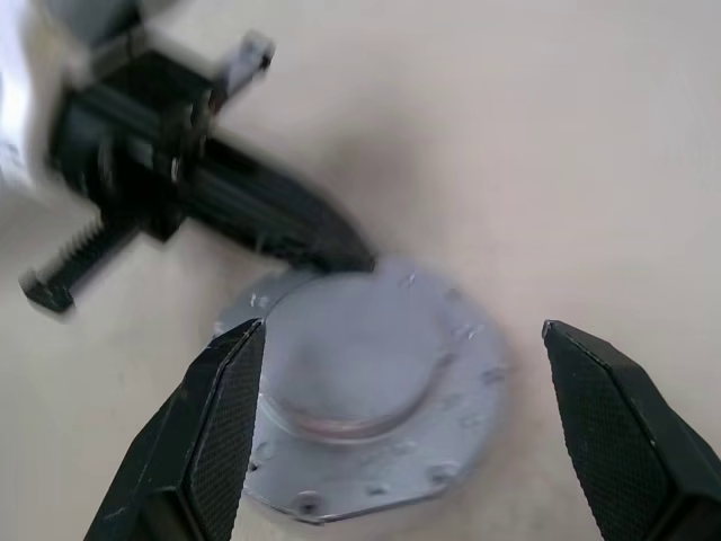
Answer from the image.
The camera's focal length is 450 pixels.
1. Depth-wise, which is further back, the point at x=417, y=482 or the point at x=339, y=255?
the point at x=339, y=255
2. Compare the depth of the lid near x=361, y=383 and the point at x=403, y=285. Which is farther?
the point at x=403, y=285
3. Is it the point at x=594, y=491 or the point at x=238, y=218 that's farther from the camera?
the point at x=238, y=218
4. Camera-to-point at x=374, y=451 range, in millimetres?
about 120 mm
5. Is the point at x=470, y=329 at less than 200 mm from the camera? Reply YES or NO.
YES
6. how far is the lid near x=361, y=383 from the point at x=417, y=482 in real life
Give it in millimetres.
about 30 mm
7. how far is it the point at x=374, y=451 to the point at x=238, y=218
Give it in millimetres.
about 86 mm
